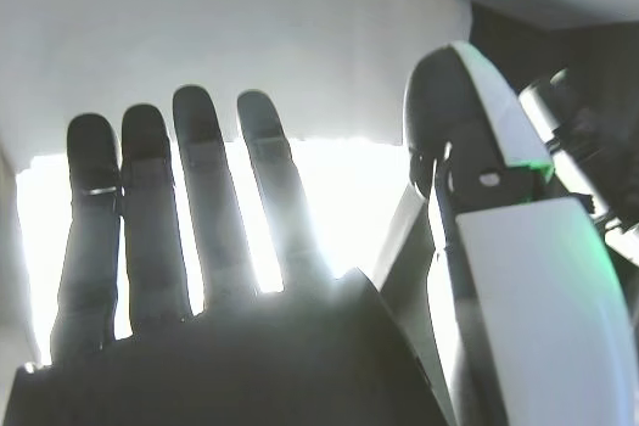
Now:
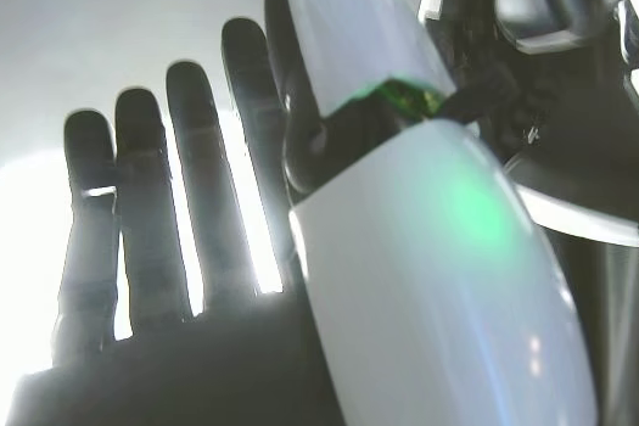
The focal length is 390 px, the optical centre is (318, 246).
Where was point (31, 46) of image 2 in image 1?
[150, 79]
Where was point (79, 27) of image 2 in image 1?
[185, 72]
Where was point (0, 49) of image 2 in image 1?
[131, 76]
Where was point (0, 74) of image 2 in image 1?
[125, 93]
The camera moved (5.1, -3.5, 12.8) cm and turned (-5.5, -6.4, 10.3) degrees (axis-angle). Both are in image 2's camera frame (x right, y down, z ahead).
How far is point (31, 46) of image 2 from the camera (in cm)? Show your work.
Match in image 1: (150, 79)
Lens distortion: too large to triangulate
Depth ≈ 27.8 cm
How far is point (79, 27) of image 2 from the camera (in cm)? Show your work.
Match in image 1: (185, 72)
Lens distortion: too large to triangulate
Depth ≈ 29.3 cm
